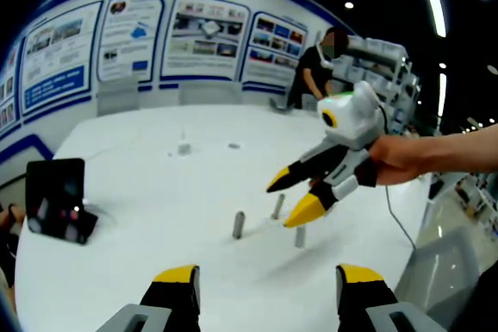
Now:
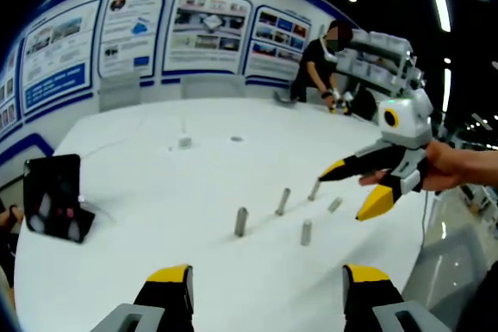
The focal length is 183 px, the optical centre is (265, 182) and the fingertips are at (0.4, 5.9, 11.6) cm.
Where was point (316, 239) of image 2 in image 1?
[310, 241]
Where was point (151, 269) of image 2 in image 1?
[153, 269]
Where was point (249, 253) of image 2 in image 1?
[247, 254]
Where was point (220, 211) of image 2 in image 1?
[219, 215]
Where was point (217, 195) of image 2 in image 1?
[216, 199]
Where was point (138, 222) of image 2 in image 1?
[140, 225]
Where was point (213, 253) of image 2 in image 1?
[213, 254]
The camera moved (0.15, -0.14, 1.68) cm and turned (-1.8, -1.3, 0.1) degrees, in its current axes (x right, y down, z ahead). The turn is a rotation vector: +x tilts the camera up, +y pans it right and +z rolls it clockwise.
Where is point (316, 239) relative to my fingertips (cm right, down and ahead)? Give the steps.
Match in image 1: (310, 241)
Lens distortion: small
With the camera's turn undone = (310, 241) rotated by (1.8, 1.3, -0.1) degrees = (314, 235)
Disparity in y = 235 − 239 = -4 px, too small to triangulate
Depth by eye ≈ 30.8 cm
Right of the camera ≈ 9.2 cm
Down from the camera ≈ 10.3 cm
Offset = (right, down, depth) − fingertips = (9.2, 10.3, 30.8) − (0.4, 5.9, 11.6) = (8.8, 4.4, 19.2) cm
Is that point where the fingertips would close? no
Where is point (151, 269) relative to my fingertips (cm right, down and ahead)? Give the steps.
Match in image 1: (153, 269)
Lens distortion: too large to triangulate
Depth by eye ≈ 19.9 cm
Right of the camera ≈ -15.9 cm
Down from the camera ≈ 12.3 cm
Offset = (right, down, depth) − fingertips = (-15.9, 12.3, 19.9) − (0.4, 5.9, 11.6) = (-16.3, 6.4, 8.3) cm
Is that point where the fingertips would close? no
